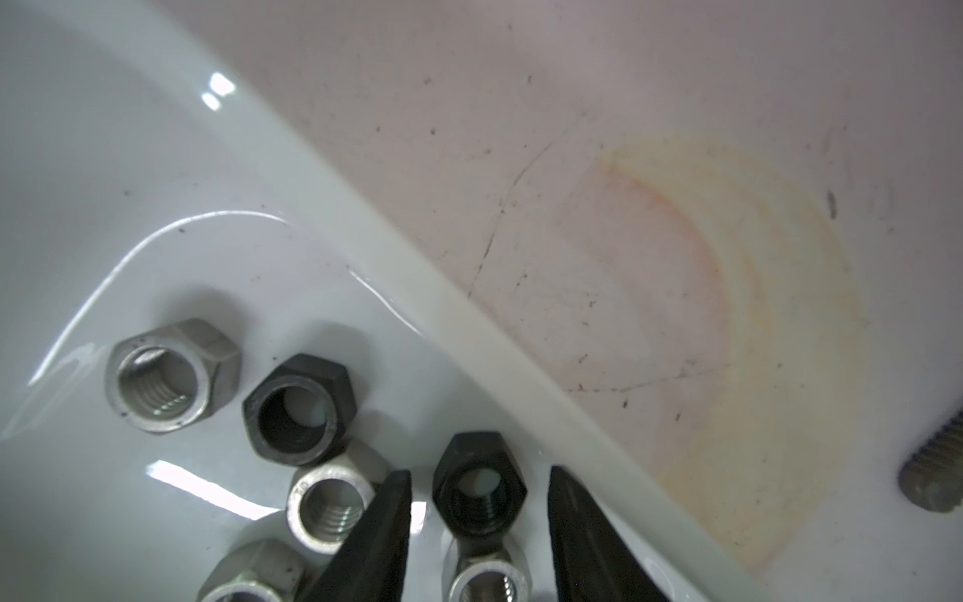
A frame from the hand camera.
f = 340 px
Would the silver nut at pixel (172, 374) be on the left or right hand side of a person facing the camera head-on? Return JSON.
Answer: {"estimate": "right"}
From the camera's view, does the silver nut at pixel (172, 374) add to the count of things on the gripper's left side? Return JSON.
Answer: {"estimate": "yes"}
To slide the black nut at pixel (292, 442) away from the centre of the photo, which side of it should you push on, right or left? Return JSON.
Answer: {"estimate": "right"}
